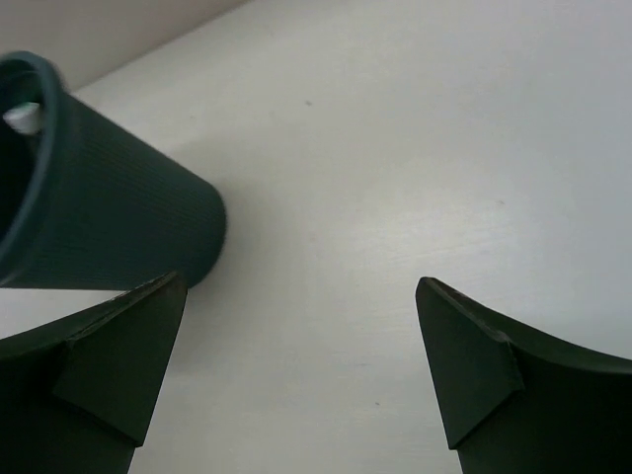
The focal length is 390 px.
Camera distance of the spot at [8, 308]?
71.0 cm
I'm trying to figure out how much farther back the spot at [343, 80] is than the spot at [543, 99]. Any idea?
11.1 cm
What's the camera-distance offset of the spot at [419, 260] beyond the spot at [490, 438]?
30.3 cm
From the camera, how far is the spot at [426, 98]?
42.5 cm
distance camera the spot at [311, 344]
42.3 cm
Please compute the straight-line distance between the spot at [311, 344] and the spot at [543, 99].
34.0 cm
